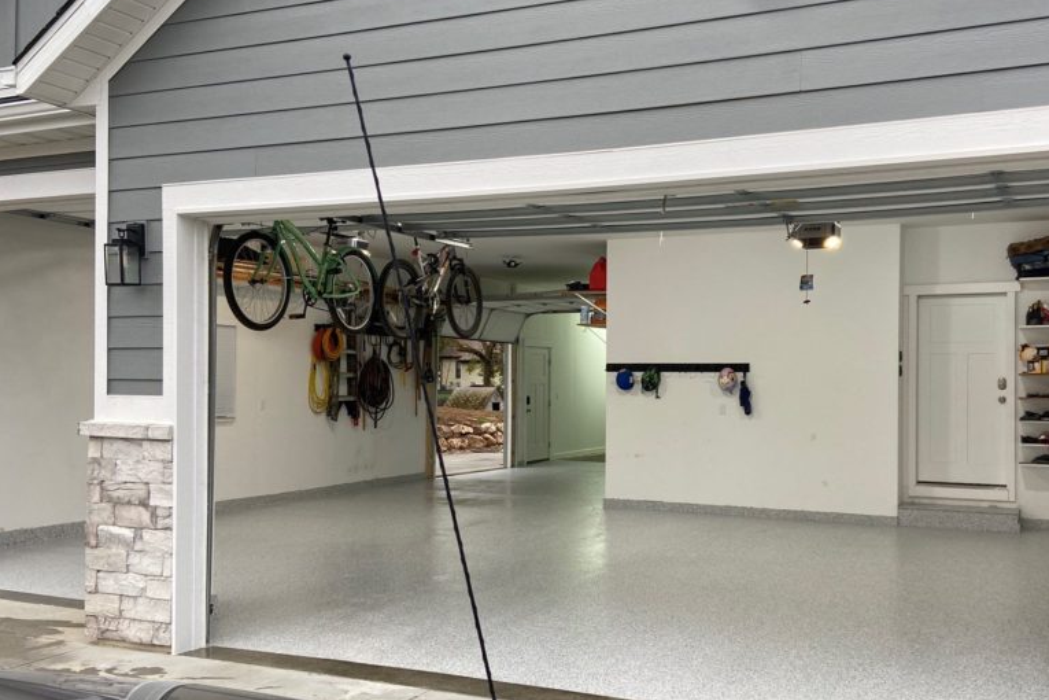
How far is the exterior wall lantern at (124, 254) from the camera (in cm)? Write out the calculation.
Edges: (124, 222), (124, 286)
True span ≈ 30.8 cm
Span in pixels = 286 - 222 = 64 px
Focal length ≈ 950 px
Depth = focal length × true span / span in pixels = 950 × 30.8 / 64 = 457.2 cm
